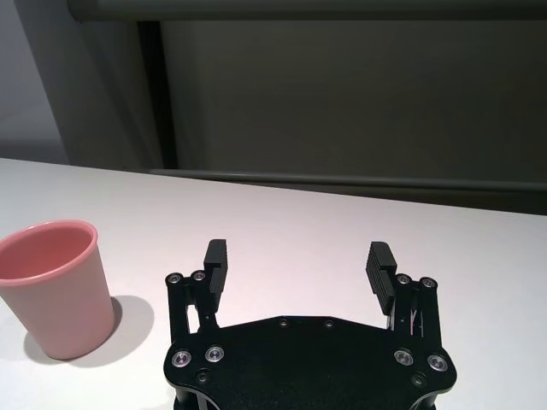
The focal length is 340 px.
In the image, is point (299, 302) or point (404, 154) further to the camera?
point (404, 154)

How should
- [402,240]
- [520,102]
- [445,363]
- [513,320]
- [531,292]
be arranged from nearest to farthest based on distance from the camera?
[445,363] → [513,320] → [531,292] → [402,240] → [520,102]

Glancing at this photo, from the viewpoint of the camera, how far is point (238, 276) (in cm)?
32.1

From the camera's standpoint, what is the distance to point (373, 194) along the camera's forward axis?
938 millimetres

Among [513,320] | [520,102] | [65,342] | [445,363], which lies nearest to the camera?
[445,363]

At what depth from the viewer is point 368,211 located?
0.419 metres

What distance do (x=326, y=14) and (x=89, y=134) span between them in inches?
20.25

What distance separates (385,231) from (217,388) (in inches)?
12.54

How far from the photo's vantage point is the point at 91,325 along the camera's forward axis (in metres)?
0.243

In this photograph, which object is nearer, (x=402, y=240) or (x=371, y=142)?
(x=402, y=240)

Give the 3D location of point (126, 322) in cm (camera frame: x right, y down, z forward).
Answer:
(-12.2, 9.3, 27.4)

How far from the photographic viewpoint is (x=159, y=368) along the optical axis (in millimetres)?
239

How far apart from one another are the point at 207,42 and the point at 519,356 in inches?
33.61

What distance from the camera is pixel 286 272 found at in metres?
0.325

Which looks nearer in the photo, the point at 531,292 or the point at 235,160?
the point at 531,292

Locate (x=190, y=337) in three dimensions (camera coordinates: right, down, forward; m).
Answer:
(-0.028, 0.043, 0.111)

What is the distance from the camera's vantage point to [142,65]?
0.878 metres

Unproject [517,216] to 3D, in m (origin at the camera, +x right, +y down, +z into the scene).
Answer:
(0.294, 0.009, 0.405)

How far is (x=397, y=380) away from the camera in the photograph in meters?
0.098

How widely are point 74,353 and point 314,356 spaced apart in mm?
221

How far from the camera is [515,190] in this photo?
2.434ft

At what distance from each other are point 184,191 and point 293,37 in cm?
53.3

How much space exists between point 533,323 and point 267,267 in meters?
0.227
